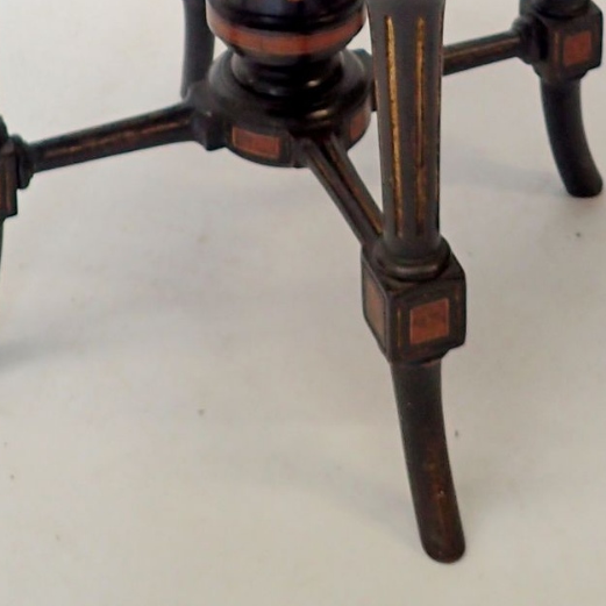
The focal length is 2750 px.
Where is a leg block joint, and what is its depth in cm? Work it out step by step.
Position in the image: (414, 312)
Endpoints: (363, 296), (465, 326)
Apparent size = √((465 − 363)² + (326 − 296)²) = 106 px
Actual size ≈ 5.0 cm
Depth = focal length × actual size / apparent size = 2750 × 5.0 / 106 = 129.7 cm
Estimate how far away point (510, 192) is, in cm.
157.2
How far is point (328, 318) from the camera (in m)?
1.459
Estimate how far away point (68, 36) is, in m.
1.760
